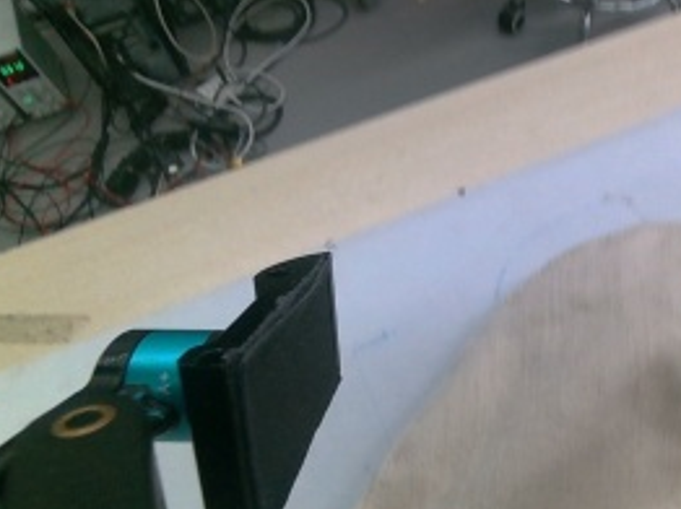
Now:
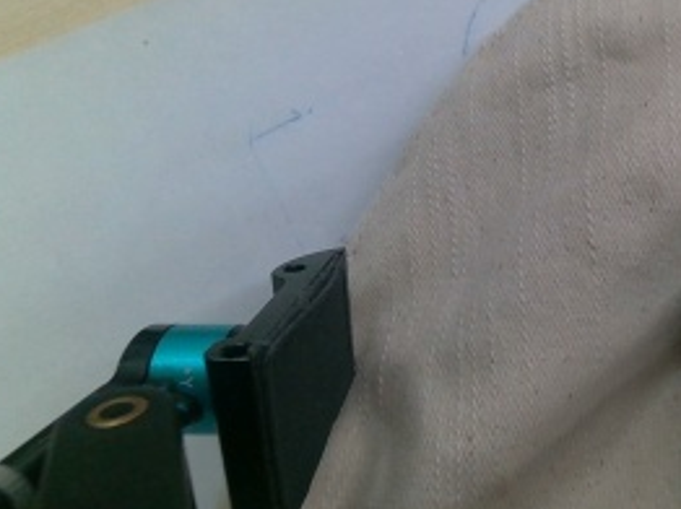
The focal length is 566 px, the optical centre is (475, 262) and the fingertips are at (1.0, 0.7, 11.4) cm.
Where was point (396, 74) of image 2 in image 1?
[450, 308]
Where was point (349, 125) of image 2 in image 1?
[418, 342]
